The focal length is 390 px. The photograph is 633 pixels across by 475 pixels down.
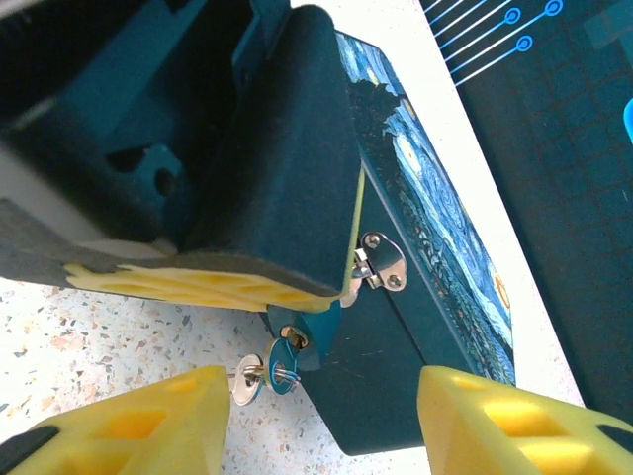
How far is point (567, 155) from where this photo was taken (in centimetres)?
46.1

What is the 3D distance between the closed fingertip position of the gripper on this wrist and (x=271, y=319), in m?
0.022

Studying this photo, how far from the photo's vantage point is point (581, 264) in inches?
18.80

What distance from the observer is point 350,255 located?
80 mm

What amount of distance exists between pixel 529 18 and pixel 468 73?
8.7cm

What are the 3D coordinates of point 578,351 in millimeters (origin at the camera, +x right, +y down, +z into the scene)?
(340, 144, 501)

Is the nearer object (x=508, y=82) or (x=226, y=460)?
(x=226, y=460)

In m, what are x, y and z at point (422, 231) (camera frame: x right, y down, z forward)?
(0.041, -0.004, 0.151)

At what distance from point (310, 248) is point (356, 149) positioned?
0.034m

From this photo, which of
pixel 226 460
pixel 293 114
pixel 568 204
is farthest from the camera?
pixel 568 204

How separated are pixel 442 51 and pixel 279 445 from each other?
0.527 meters

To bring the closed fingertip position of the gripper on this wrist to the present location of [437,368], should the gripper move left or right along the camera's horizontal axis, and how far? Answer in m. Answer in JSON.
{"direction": "right", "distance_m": 0.025}

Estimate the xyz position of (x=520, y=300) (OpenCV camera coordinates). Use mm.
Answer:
(235, 68, 445)

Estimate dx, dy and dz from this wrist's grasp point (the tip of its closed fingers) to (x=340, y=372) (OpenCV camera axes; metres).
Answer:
(0.008, 0.021, 0.071)

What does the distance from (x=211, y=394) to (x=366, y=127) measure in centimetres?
10.6

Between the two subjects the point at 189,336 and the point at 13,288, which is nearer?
the point at 13,288

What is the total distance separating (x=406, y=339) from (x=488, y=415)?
2.98 inches

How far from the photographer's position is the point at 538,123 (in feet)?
1.551

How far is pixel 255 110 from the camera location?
58 millimetres

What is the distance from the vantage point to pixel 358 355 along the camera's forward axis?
157mm

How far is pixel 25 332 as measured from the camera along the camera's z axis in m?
0.136

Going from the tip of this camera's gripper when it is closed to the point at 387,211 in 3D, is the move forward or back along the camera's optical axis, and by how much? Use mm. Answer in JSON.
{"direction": "forward", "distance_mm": 39}

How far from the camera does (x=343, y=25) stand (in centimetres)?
35.3

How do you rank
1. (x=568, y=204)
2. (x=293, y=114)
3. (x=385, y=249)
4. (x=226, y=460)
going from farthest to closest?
1. (x=568, y=204)
2. (x=226, y=460)
3. (x=385, y=249)
4. (x=293, y=114)

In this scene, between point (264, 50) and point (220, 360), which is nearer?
point (264, 50)

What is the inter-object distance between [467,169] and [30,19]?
468 mm

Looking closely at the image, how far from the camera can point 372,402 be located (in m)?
0.163
